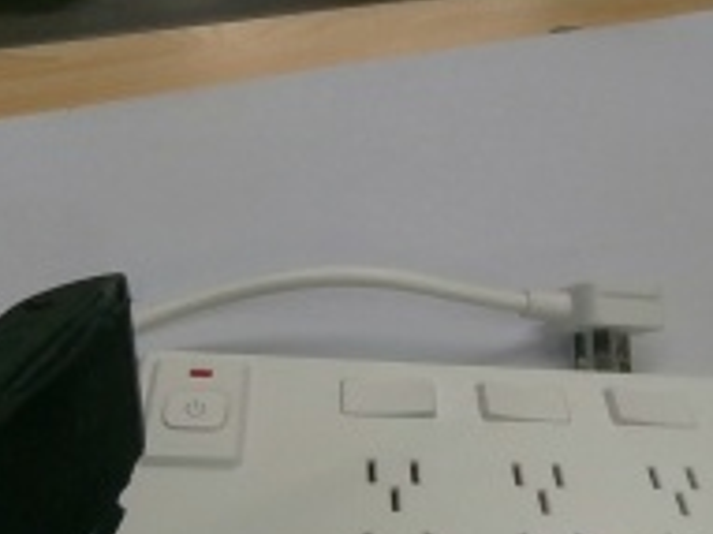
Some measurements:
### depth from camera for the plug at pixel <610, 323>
About 285 millimeters.

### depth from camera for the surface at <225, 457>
About 233 millimeters.

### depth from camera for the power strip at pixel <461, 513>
About 230 millimeters.

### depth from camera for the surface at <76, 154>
About 366 millimeters.

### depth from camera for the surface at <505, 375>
About 269 millimeters.

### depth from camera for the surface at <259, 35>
About 509 millimeters.

